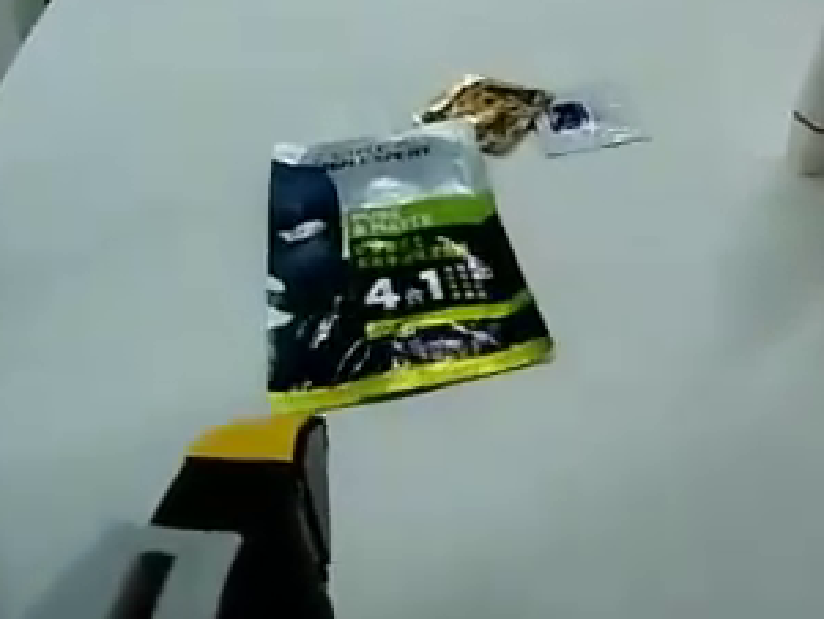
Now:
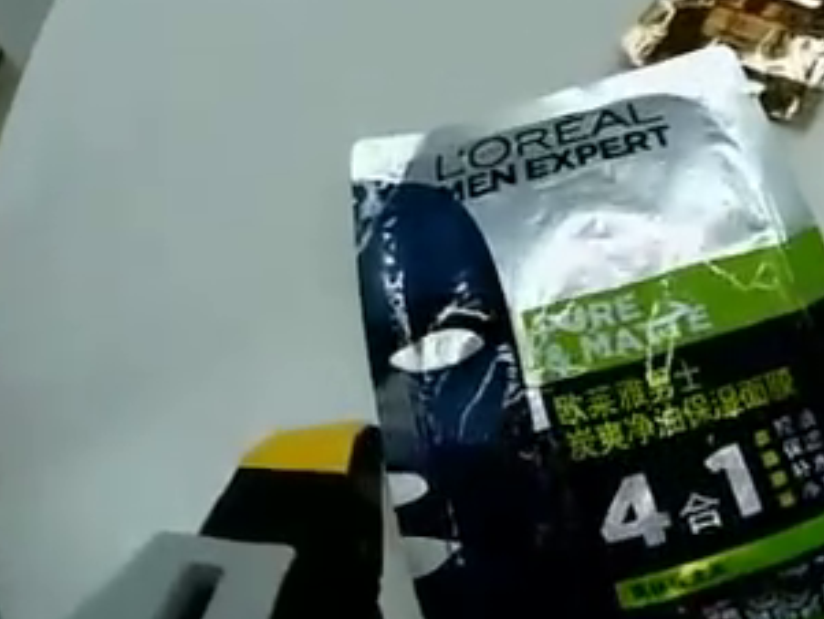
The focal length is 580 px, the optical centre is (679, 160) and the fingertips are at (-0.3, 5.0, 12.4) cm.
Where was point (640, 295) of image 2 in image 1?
[403, 209]
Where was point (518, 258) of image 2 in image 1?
[349, 194]
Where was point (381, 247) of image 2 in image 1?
[282, 188]
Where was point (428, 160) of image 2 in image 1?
[312, 155]
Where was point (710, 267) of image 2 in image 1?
[438, 200]
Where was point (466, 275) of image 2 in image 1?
[323, 200]
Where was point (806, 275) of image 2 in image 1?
[482, 209]
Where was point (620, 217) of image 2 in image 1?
[401, 182]
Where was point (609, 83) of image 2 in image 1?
[405, 132]
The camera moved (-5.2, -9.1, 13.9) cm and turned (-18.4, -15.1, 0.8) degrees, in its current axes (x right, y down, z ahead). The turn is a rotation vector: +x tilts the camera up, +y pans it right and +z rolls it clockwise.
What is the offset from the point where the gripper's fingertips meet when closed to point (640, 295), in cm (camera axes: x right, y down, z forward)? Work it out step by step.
Same point in image 1: (403, 209)
Lens distortion: noticeable, but triangulation still works here
Without the rotation = (403, 209) rotated by (18.4, 15.1, -0.8) degrees = (569, 25)
Parallax in y = 25 − 295 = -270 px
Pixels from centre = 25 − 160 = -135 px
Depth = (focal length × move down − pixels from centre × move ahead) / parallax = (580 × (-9.1) − (-135) × 13.9) / (-270) = (-5278 − (-1876.5)) / (-270) = -3401.5 / (-270) = 12.6 cm
Right of the camera = (x − centre x) × depth / focal length = (640 − 679) × 12.6 / 580 = -0.8 cm
Down from the camera = (y − centre y) × depth / focal length = (295 − 160) × 12.6 / 580 = 2.9 cm
From the fingertips = (right, down, depth) − fingertips = (-0.8, 2.9, 12.6) − (-0.3, 5.0, 12.4) = (-0.5, -2.1, 0.2) cm
Is that point where the fingertips would close? no
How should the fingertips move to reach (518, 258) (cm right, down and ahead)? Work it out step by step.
Same point in image 1: (349, 194)
Lens distortion: noticeable, but triangulation still works here
Without the rotation = (349, 194) rotated by (18.4, 15.1, -0.8) degrees = (522, 13)
Parallax in y = 13 − 258 = -245 px
Pixels from centre = 13 − 160 = -147 px
Depth = (focal length × move down − pixels from centre × move ahead) / parallax = (580 × (-9.1) − (-147) × 13.9) / (-245) = (-5278 − (-2043.3)) / (-245) = -3234.7 / (-245) = 13.2 cm
Right of the camera ≈ -3.8 cm
Down from the camera ≈ 2.3 cm
From the fingertips = (right, down, depth) − fingertips = (-3.8, 2.3, 13.2) − (-0.3, 5.0, 12.4) = (-3.5, -2.7, 0.8) cm
Is that point where the fingertips would close? no
